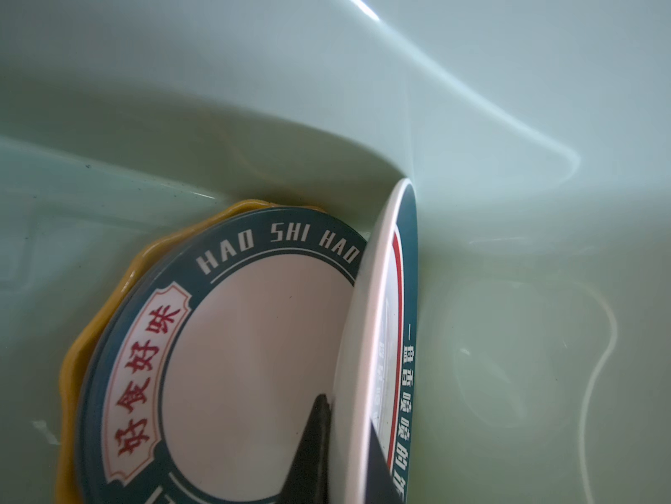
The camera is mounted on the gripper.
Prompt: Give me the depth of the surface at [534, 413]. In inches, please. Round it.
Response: Roughly 6 inches.

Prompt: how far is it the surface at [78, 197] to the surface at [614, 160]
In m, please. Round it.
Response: 0.22 meters or so.

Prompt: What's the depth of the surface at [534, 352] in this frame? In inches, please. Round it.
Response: Approximately 6 inches.

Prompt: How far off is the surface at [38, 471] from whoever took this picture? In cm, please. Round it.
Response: Maybe 13 centimeters.

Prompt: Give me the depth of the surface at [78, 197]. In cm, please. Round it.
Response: Close to 14 centimeters.

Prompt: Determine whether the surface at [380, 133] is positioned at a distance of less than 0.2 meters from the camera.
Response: Yes.

